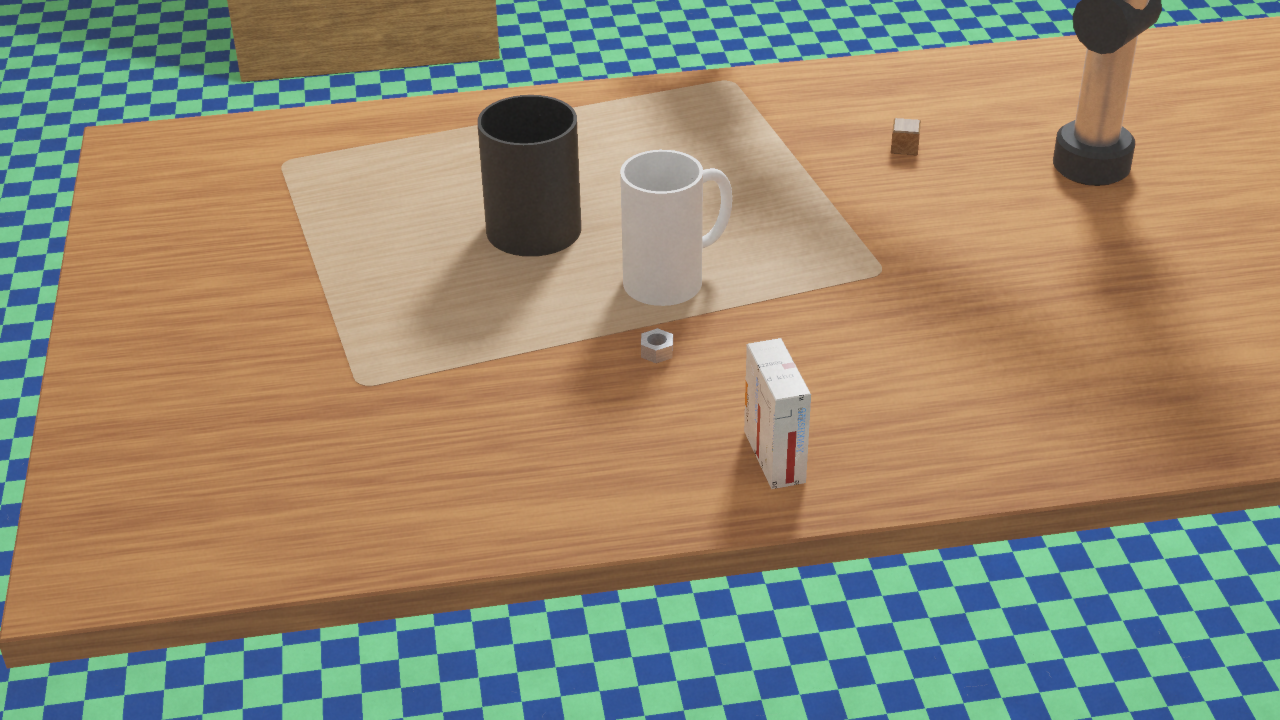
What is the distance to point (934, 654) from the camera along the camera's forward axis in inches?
95.31

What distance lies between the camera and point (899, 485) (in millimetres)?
1306

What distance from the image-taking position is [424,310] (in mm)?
1487

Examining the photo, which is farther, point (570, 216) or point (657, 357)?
point (570, 216)

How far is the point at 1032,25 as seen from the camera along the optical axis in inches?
152.86

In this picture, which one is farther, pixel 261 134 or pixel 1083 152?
pixel 261 134

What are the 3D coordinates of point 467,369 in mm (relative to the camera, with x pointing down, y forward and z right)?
(8, 1423, -140)

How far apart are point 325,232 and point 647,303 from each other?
0.312m

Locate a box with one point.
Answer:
(777,413)

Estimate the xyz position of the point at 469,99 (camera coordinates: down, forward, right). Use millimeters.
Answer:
(-263, 1772, -172)

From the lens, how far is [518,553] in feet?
4.116

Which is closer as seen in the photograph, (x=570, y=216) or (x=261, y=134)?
(x=570, y=216)

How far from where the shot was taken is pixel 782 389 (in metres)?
1.260

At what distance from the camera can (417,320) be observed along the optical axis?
147.6cm

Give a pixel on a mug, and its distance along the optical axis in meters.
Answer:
(530, 174), 1.496 meters

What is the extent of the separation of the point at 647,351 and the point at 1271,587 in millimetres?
1451

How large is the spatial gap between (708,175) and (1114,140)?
41.0 centimetres

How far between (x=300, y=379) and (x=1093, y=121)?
750 millimetres

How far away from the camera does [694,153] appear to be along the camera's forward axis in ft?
5.518
